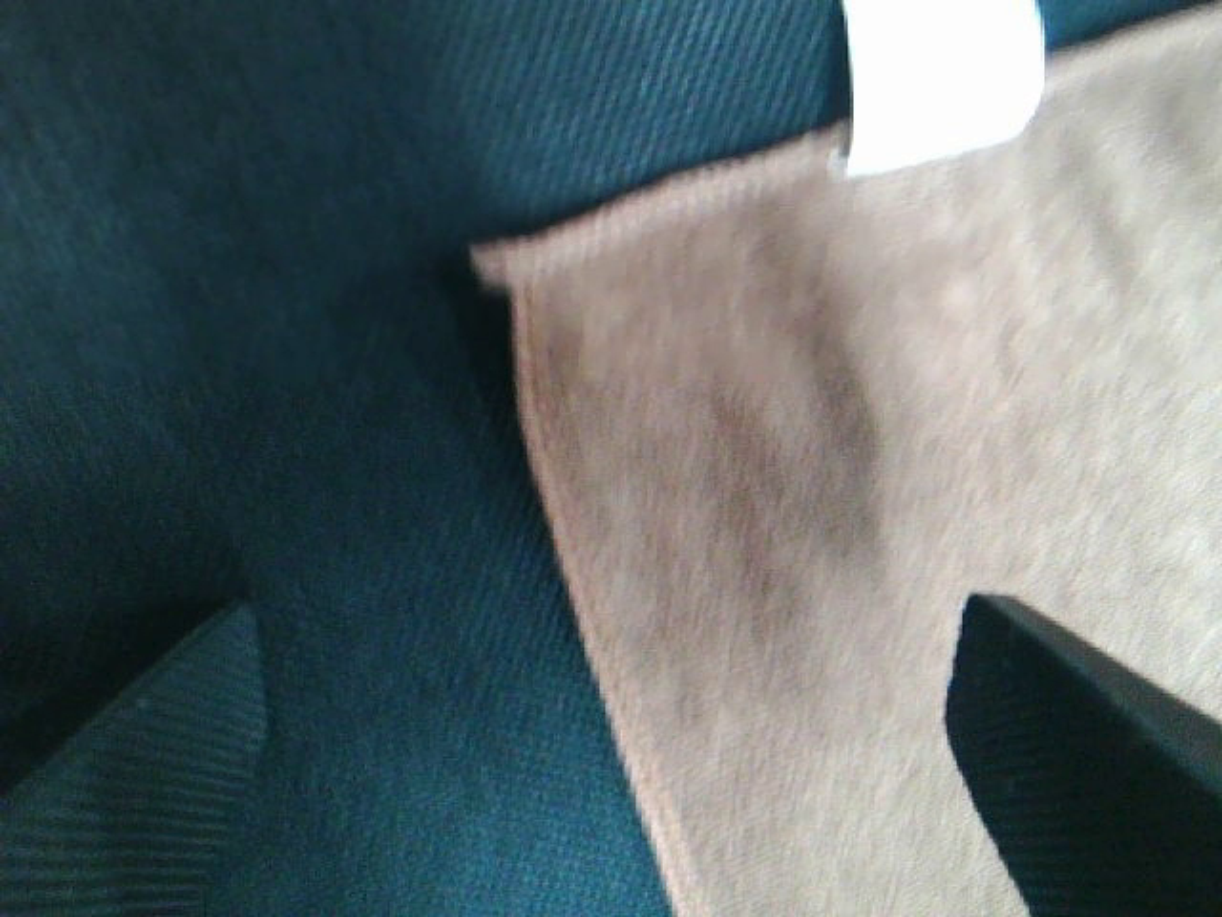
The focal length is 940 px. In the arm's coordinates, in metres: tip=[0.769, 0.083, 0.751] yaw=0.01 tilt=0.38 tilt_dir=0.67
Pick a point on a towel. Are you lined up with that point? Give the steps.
Towel: at (764, 461)
Where the gripper would land: (562, 611)
Gap right in the picture ≈ 0.032 m
Gap up in the picture ≈ 0.022 m
Picture right, in the arm's axes = (cos(yaw), sin(yaw)) = (cos(0.01), sin(0.01)) = (1.000, 0.010)
Picture up, in the arm's axes = (-sin(yaw), cos(yaw)) = (-0.010, 1.000)
Move = gap right * picture right + gap up * picture up = 0.032 * (1.000, 0.010) + 0.022 * (-0.010, 1.000) = (0.032, 0.022) m
New position = tip + move = (0.769, 0.083) + (0.032, 0.022) = (0.801, 0.105) m
Distance to move = sqrt(0.032^2 + 0.022^2) = 0.039 m
Lined up (within 0.02 m)? 0.039 >= 0.02, so no
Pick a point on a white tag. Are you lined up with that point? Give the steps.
White tag: at (940, 79)
Where the gripper would land: (562, 611)
Gap right in the picture ≈ 0.058 m
Gap up in the picture ≈ 0.080 m
Picture right, in the arm's axes = (cos(yaw), sin(yaw)) = (cos(0.01), sin(0.01)) = (1.000, 0.010)
Picture up, in the arm's axes = (-sin(yaw), cos(yaw)) = (-0.010, 1.000)
Move = gap right * picture right + gap up * picture up = 0.058 * (1.000, 0.010) + 0.080 * (-0.010, 1.000) = (0.057, 0.081) m
New position = tip + move = (0.769, 0.083) + (0.057, 0.081) = (0.826, 0.164) m
Distance to move = sqrt(0.057^2 + 0.081^2) = 0.099 m
Lined up (within 0.02 m)? 0.099 >= 0.02, so no
